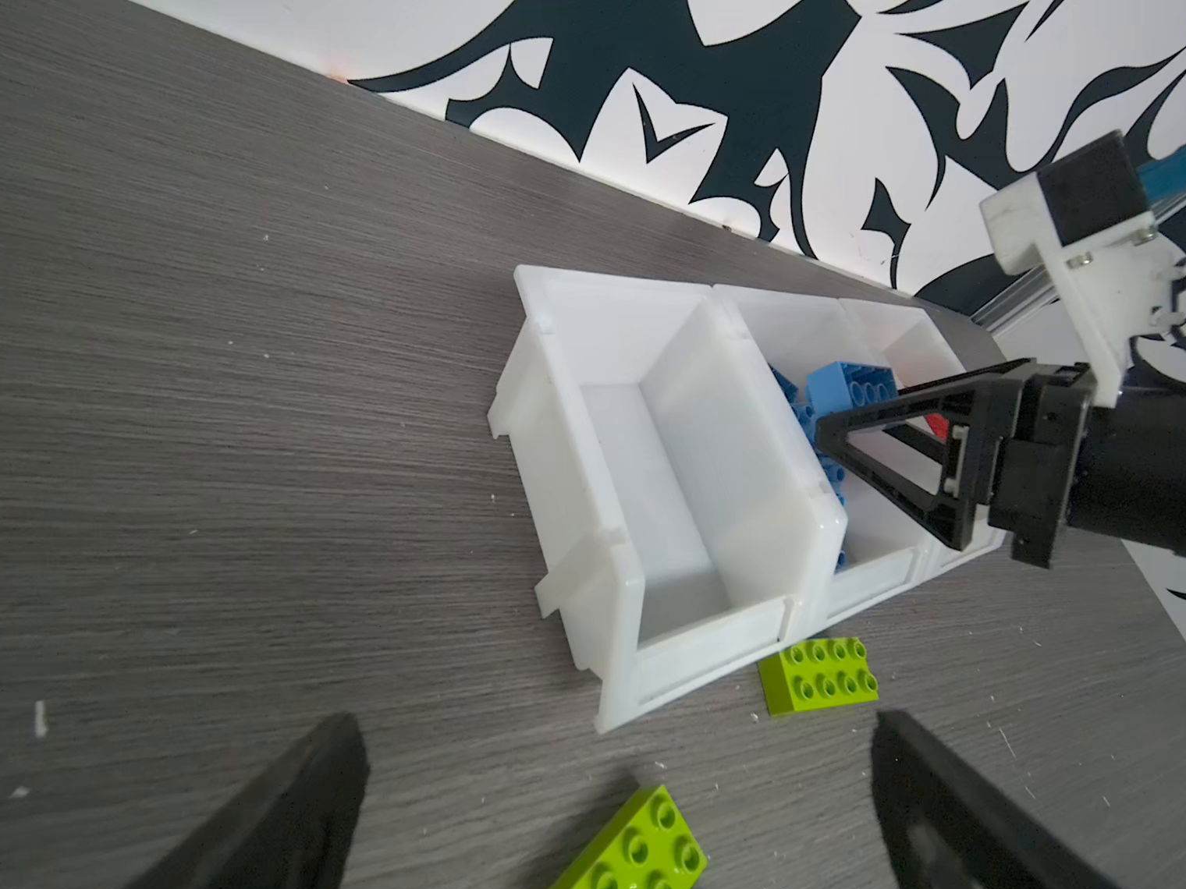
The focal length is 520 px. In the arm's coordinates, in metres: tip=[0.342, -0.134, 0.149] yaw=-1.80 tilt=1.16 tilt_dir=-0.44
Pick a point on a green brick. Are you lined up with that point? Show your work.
Green brick: pixel (631, 875)
Where the gripper would land if lowered straight down: (444, 813)
Error right in the image ≈ 0.066 m
Error up in the image ≈ -0.018 m
Image right, in the arm's axes = (cos(yaw), sin(yaw)) = (cos(-1.80), sin(-1.80)) = (-0.227, -0.974)
Image up, in the arm's axes = (-sin(yaw), cos(yaw)) = (0.974, -0.227)
Move = error right × image right + error up × image up = 0.066 × (-0.227, -0.974) + (-0.018) × (0.974, -0.227) = (-0.033, -0.060) m
Goal = tip + move = (0.342, -0.134) + (-0.033, -0.060) = (0.309, -0.194) m
Length of the move = √((-0.033)² + (-0.060)²) = 0.068 m
Lined up (within 0.02 m)? 0.068 ≥ 0.02, so no
